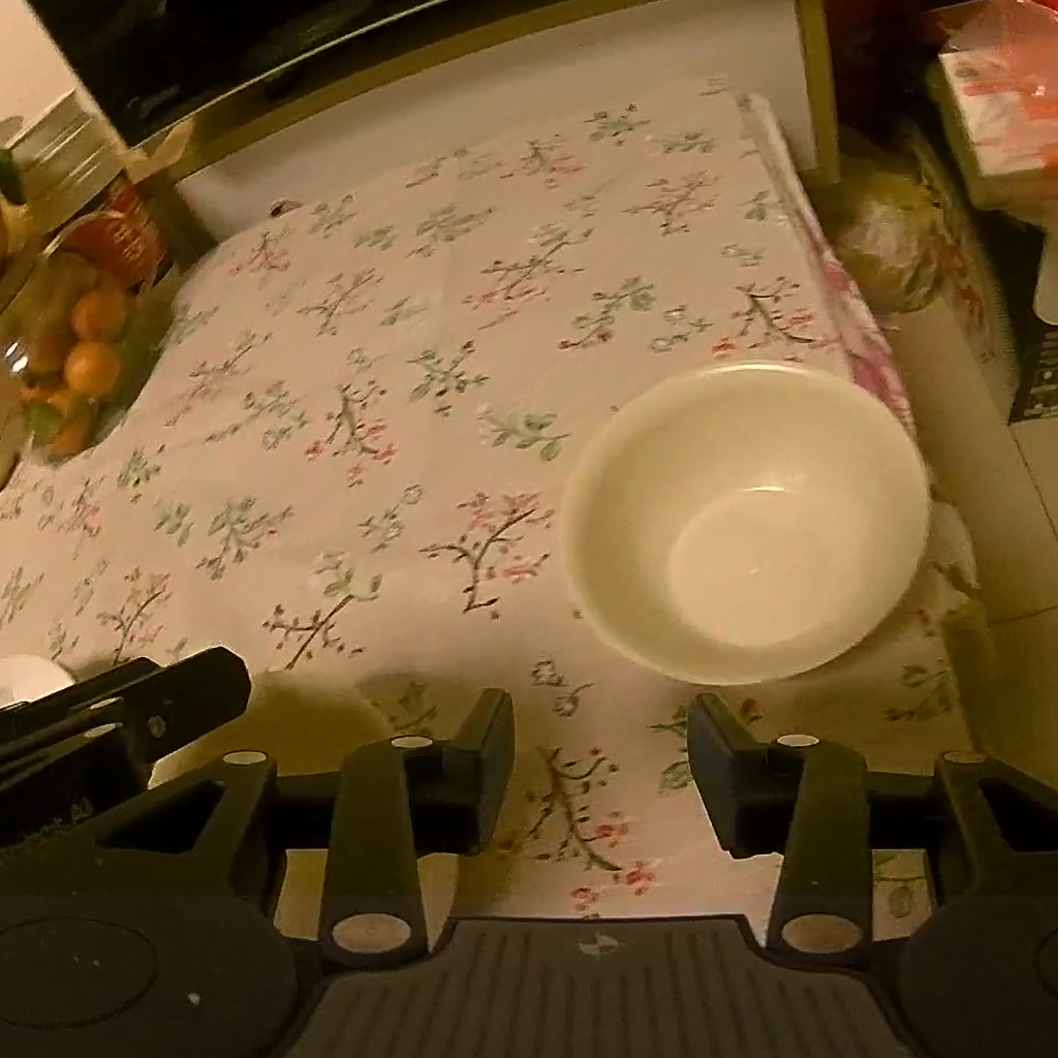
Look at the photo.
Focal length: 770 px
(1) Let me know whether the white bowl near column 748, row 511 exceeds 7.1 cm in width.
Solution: Yes
